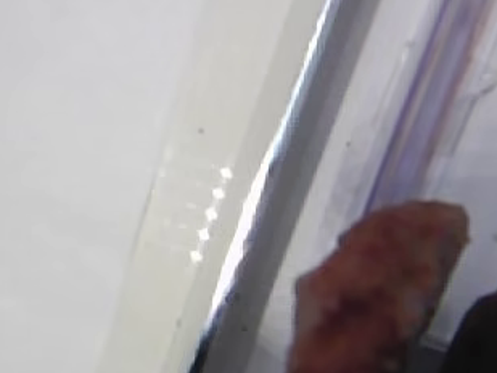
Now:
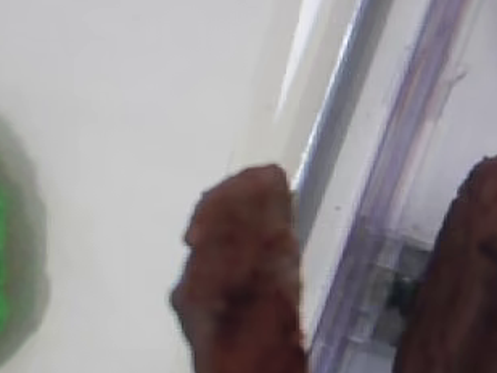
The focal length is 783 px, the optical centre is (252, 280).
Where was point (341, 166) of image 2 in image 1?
[309, 220]
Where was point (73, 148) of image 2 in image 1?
out of view
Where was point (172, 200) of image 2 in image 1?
[60, 266]
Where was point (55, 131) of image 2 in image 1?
out of view
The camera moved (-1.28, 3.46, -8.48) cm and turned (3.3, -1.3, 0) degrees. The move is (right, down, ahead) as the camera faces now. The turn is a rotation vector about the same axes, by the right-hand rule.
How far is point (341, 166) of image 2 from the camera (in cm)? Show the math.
Same point in image 1: (309, 220)
Lens distortion: small
With the camera's turn undone = (309, 220) rotated by (-3.3, 1.3, 0) degrees = (327, 265)
Disparity in y = 265 - 166 = 99 px
Pixels from centre = 265 - 280 = -15 px
Depth = (focal length * move down - pixels from centre * move ahead) / disparity = (783 * 3.46 - (-15) * (-8.48)) / 99 = (2709.18 - 127.2) / 99 = 2581.98 / 99 = 26.1 cm
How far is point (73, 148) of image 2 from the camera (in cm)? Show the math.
Same point in image 1: out of view, so can't triangulate
Depth by eye: about 26.8 cm
